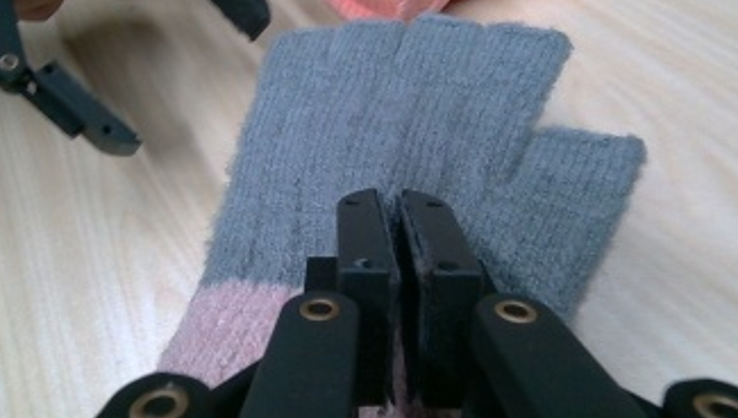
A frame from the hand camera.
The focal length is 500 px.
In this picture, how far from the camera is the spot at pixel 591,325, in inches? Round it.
around 6in

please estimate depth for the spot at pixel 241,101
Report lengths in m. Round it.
around 0.23m

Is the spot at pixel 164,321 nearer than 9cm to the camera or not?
nope

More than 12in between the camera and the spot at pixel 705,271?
nope

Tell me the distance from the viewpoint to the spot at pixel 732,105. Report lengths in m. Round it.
around 0.19m

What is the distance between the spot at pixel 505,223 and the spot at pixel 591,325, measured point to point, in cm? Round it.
around 7cm

